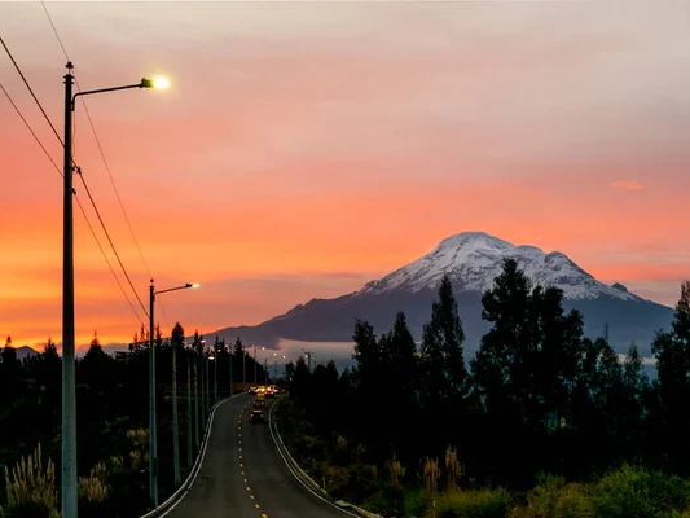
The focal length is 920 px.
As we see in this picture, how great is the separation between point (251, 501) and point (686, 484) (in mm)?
30725

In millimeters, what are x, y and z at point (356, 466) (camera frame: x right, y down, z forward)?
(866, 15425, 67933)

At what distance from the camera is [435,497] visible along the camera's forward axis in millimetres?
35817

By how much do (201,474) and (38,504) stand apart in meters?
42.7

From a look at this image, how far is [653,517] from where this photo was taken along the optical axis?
76.4ft

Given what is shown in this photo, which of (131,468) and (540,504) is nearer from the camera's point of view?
(540,504)

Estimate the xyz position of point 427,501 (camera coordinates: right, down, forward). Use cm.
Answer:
(334, 978, 3685)

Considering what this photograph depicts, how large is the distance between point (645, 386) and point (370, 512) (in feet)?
153

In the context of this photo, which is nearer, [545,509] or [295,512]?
[545,509]

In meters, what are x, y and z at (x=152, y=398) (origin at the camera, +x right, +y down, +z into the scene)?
(-8.85, 6.39, 42.07)

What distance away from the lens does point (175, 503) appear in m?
50.1

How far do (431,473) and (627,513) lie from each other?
1568 cm

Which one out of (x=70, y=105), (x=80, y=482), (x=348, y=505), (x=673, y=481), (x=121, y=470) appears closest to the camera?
(x=70, y=105)

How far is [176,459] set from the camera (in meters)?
57.3

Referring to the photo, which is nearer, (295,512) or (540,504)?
(540,504)

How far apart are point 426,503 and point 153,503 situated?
13449 mm

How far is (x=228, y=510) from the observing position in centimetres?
4570

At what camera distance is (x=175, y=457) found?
57272 mm

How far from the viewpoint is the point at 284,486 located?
60283 mm

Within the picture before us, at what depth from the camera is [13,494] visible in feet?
93.5

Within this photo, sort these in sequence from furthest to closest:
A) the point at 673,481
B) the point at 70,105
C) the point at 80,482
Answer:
the point at 80,482 > the point at 673,481 > the point at 70,105

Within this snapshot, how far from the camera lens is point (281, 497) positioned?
52.2 m

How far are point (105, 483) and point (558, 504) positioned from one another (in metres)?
25.7
